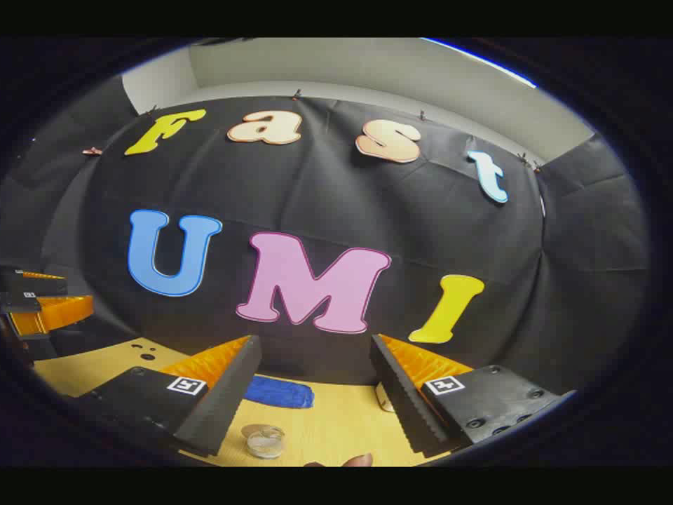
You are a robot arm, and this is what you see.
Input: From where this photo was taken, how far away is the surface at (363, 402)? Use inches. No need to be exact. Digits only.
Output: 23
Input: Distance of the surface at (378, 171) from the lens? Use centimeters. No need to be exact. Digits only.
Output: 58
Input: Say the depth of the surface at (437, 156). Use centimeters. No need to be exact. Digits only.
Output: 58
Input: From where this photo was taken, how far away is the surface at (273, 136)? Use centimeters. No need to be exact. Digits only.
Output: 55
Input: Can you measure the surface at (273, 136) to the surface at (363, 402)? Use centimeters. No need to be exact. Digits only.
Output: 110
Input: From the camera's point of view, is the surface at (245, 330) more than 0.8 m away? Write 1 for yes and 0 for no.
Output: 0
